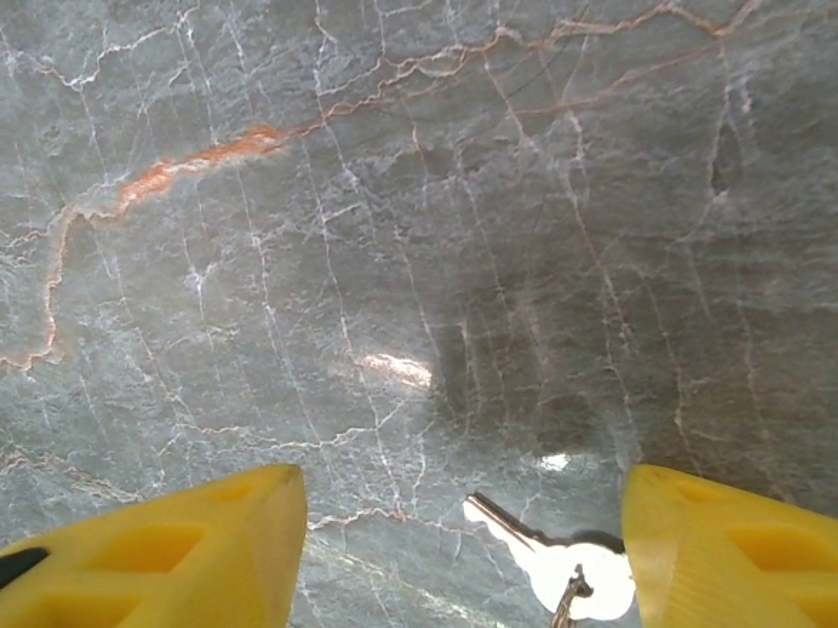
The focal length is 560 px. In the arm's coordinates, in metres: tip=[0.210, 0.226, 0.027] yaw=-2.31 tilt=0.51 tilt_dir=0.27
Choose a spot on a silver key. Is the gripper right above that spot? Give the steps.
Silver key: pixel (564, 561)
Spot straight below the gripper: (497, 453)
Offset right in the image ≈ 0.013 m
Offset up in the image ≈ -0.020 m
Image right, in the arm's axes = (cos(yaw), sin(yaw)) = (cos(-2.31), sin(-2.31)) = (-0.674, -0.739)
Image up, in the arm's axes = (-sin(yaw), cos(yaw)) = (0.739, -0.674)
Move = offset right × image right + offset up × image up = 0.013 × (-0.674, -0.739) + (-0.020) × (0.739, -0.674) = (-0.024, 0.004) m
Goal = tip + move = (0.210, 0.226) + (-0.024, 0.004) = (0.186, 0.230) m
Length of the move = √((-0.024)² + 0.004²) = 0.024 m
Lined up (within 0.02 m)? 0.024 ≥ 0.02, so no
